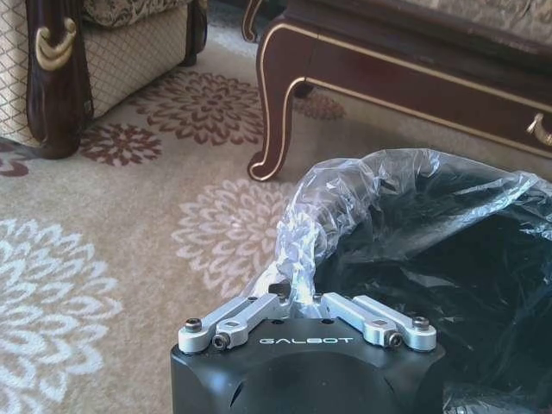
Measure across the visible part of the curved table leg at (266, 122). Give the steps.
Physical size: about 40.2 cm
Edges: (252, 178), (292, 26)
Size in pixels = sqrt((292 - 252)^2 + (178 - 26)^2) = 157 px
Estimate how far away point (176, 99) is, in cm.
122.6
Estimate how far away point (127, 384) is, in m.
0.511
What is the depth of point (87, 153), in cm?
88.8
